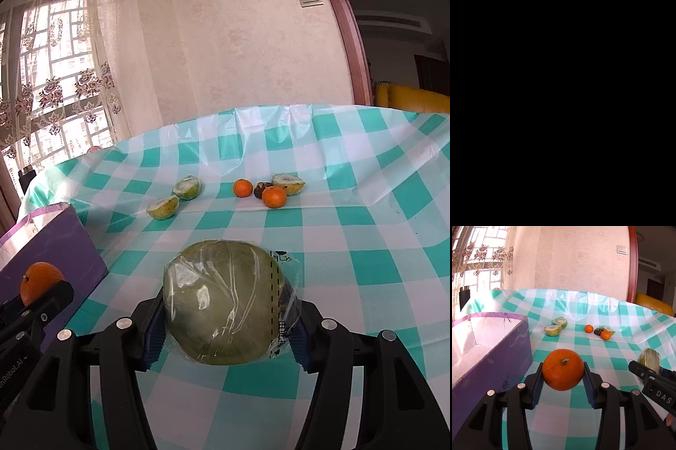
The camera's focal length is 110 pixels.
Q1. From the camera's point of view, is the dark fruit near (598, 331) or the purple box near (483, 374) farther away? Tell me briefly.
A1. The dark fruit.

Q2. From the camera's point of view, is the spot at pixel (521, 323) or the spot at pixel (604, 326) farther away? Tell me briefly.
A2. The spot at pixel (604, 326).

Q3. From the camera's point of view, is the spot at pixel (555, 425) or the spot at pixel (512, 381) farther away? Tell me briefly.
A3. The spot at pixel (512, 381).

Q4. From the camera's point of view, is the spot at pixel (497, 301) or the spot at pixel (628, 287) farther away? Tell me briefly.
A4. The spot at pixel (628, 287).

